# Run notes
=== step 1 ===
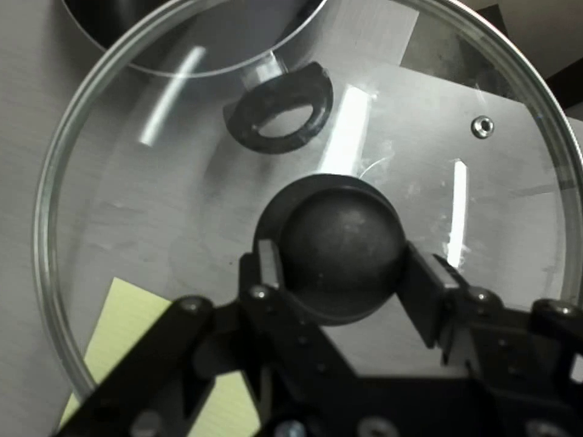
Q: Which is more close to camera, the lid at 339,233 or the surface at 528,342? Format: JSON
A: {"value": "surface at 528,342"}
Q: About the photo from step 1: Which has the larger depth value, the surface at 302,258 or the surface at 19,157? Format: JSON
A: {"value": "surface at 19,157"}
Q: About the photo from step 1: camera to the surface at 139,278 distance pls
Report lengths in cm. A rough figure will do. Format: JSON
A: {"value_cm": 45}
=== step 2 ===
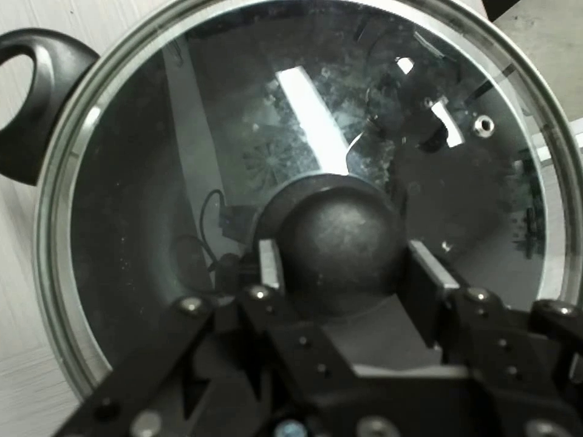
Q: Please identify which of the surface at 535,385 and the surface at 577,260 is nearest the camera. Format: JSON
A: {"value": "surface at 535,385"}
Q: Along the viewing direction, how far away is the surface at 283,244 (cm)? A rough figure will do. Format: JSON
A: {"value_cm": 16}
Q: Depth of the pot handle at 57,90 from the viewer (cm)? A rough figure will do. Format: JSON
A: {"value_cm": 22}
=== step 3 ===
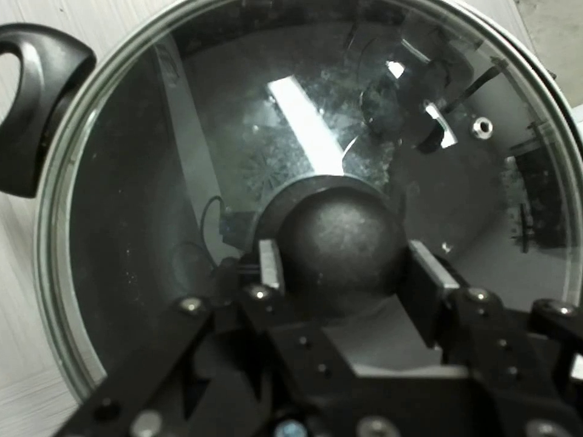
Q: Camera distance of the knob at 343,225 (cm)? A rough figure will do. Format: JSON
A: {"value_cm": 15}
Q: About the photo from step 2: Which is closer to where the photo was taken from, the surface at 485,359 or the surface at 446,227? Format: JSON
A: {"value": "surface at 485,359"}
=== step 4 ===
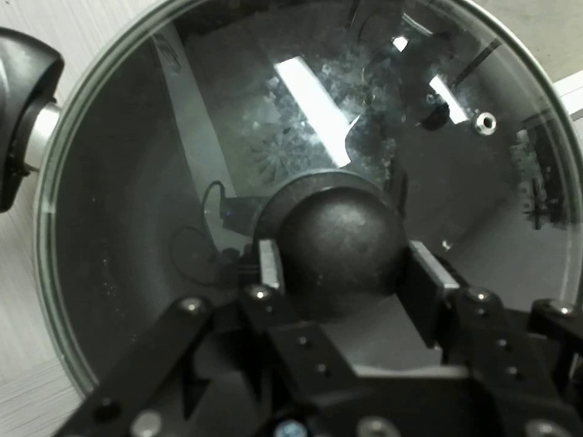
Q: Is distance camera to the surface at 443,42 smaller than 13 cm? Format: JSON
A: {"value": false}
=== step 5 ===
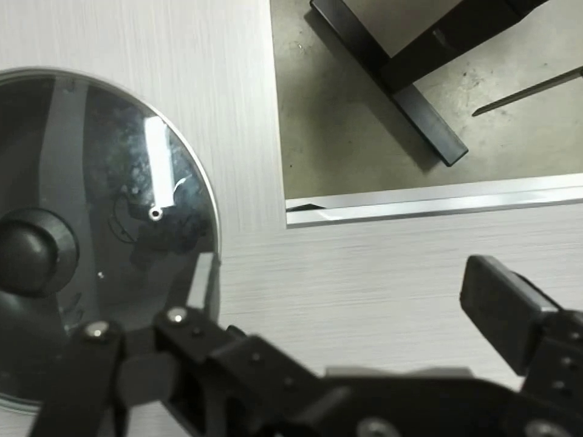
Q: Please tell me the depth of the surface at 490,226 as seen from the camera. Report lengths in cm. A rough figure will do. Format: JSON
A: {"value_cm": 45}
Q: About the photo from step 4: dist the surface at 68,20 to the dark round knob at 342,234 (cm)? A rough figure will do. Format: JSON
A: {"value_cm": 26}
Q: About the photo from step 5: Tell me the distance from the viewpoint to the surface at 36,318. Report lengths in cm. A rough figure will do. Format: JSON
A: {"value_cm": 33}
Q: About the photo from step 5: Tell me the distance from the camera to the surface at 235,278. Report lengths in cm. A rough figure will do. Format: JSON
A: {"value_cm": 44}
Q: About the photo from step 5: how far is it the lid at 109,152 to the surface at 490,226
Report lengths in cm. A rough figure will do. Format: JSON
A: {"value_cm": 36}
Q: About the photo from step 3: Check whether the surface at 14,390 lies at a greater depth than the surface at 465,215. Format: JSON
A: {"value": true}
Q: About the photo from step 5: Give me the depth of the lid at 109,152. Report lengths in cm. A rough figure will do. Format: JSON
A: {"value_cm": 31}
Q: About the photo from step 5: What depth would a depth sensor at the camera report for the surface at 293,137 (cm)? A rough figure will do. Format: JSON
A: {"value_cm": 137}
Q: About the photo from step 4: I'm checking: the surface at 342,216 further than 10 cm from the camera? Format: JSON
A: {"value": true}
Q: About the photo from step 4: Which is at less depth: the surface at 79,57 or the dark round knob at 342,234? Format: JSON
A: {"value": "dark round knob at 342,234"}
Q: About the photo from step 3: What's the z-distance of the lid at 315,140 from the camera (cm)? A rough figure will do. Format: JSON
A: {"value_cm": 21}
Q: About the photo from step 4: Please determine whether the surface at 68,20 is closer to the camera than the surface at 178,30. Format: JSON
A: {"value": false}
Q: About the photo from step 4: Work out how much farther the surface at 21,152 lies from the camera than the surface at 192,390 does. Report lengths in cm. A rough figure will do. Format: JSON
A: {"value_cm": 8}
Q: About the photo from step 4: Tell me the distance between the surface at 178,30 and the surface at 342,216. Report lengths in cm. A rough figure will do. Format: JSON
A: {"value_cm": 13}
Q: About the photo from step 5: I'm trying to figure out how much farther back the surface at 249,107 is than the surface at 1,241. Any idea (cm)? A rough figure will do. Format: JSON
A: {"value_cm": 17}
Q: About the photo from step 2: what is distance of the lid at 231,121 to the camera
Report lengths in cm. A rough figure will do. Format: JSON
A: {"value_cm": 21}
